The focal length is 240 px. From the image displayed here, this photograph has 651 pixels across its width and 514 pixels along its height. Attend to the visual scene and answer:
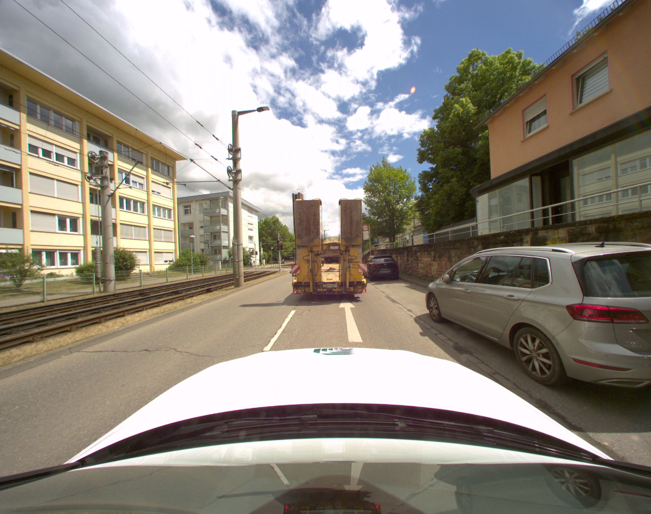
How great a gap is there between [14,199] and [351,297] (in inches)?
908

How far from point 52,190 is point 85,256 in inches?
208

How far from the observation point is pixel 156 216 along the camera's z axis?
27.7m

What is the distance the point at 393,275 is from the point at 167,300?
11645mm

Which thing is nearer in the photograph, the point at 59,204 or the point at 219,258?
the point at 59,204

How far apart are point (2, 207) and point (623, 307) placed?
28.4m

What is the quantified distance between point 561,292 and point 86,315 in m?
11.9

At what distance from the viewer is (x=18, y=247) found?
16044 mm

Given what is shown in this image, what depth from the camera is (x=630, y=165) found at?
21.6 ft

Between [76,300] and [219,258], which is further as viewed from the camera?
[219,258]

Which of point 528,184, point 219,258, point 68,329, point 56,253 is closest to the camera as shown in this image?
point 68,329

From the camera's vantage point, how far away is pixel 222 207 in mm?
45937

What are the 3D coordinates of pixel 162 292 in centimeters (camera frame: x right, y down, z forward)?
(-945, 204, 1375)

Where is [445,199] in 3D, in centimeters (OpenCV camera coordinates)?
(714, -343, 1502)

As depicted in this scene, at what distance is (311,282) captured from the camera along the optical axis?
8236mm

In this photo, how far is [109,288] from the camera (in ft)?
44.0

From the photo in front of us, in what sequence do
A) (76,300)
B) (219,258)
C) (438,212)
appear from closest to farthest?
(76,300)
(438,212)
(219,258)

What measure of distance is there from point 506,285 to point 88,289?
20939 mm

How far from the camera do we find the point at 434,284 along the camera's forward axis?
546 centimetres

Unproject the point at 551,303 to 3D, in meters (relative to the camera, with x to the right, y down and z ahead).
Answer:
(2.40, 0.51, 2.64)

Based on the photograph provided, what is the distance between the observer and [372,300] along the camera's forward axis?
332 inches

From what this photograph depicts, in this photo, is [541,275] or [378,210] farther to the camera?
[378,210]

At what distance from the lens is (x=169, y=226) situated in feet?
96.7
